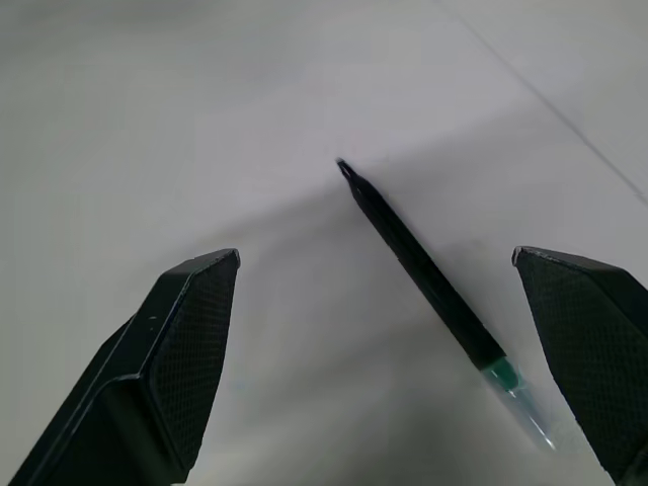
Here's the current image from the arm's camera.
Query: How much is the distance from the spot at pixel (132, 335) to the spot at pixel (434, 311)? Answer in centimetres. No need to be exact. Write numbers in words.
Result: thirteen centimetres
Query: Not the pixel distance, the real one: how far is the spot at pixel (392, 267) from the spot at pixel (535, 311)? Answer in centimetres. No need to be exact. Write numbers in words.
Result: nine centimetres
Query: Verify: the spot at pixel (535, 311) has smaller depth from the camera than the spot at pixel (392, 267).
Result: yes
